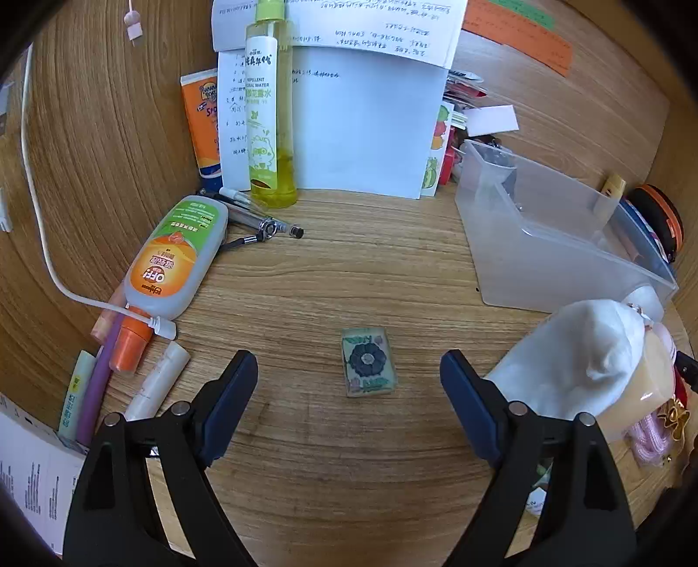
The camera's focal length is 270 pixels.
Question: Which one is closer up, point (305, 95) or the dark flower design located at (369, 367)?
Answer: dark flower design located at (369, 367)

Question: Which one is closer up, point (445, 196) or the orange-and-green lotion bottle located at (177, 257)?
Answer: orange-and-green lotion bottle located at (177, 257)

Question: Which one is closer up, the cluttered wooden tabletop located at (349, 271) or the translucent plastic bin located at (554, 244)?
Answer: translucent plastic bin

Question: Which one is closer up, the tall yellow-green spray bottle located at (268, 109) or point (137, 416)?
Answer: point (137, 416)

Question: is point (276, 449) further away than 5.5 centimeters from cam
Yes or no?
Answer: Yes.

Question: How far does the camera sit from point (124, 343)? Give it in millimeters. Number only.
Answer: 115

